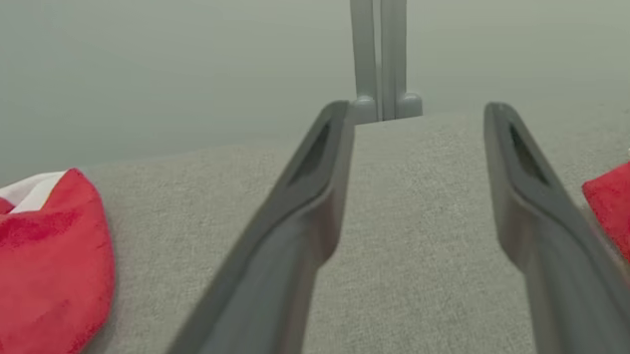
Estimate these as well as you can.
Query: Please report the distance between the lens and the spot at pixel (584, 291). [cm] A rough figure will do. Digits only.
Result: 7
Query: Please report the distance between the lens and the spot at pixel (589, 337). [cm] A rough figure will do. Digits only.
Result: 6
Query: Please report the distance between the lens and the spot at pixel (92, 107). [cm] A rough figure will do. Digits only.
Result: 71
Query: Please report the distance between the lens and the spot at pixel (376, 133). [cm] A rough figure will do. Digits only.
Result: 42
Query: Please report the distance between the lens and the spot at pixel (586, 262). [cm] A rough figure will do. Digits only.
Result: 7
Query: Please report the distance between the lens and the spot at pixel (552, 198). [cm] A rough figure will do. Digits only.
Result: 8
